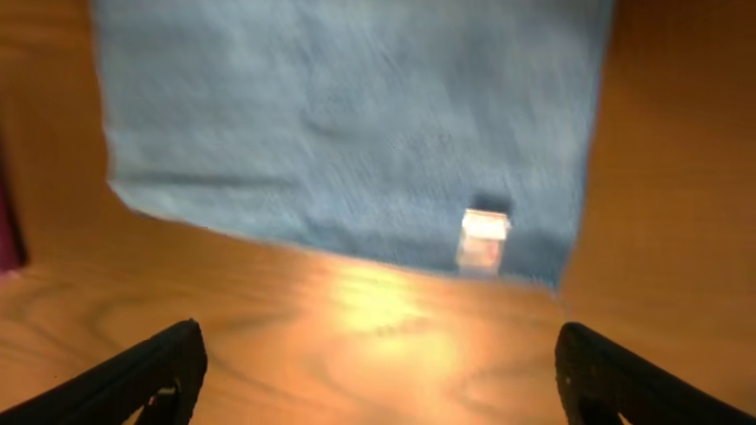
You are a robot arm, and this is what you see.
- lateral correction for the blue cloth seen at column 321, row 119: left
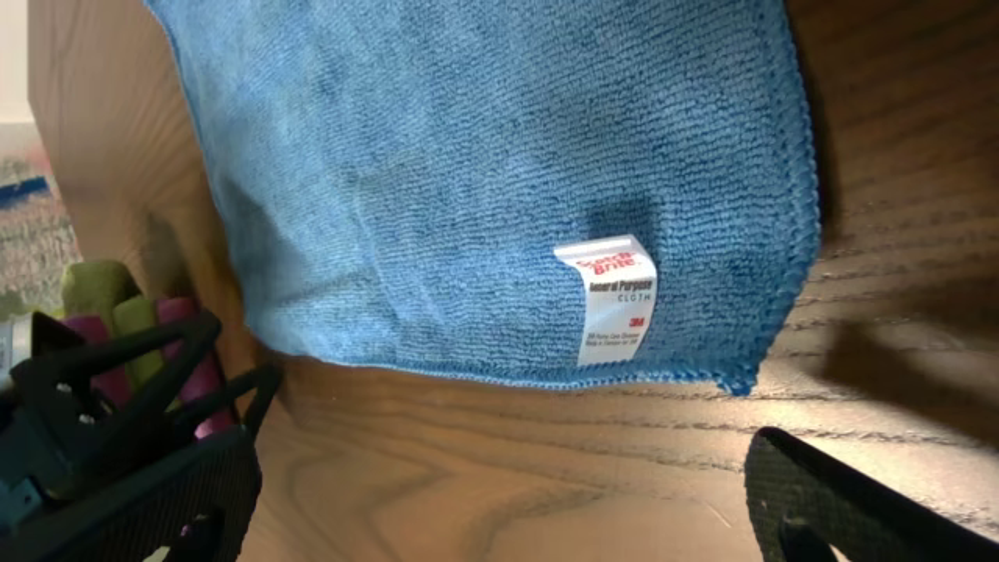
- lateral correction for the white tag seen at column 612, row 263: right
